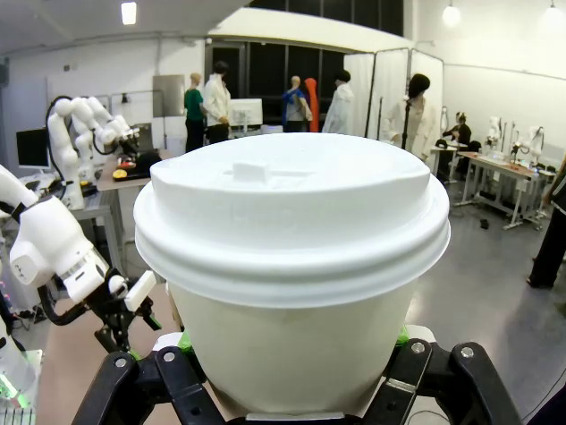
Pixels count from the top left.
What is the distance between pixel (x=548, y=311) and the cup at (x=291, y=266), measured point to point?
Just about 318 centimeters.
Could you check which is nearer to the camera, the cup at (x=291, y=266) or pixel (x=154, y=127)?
The cup at (x=291, y=266) is closest.
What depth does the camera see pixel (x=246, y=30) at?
Pixel (x=246, y=30) sits about 575 centimeters away.
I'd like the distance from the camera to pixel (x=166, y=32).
That's 515 centimeters.
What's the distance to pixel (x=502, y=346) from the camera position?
179 centimeters or so.
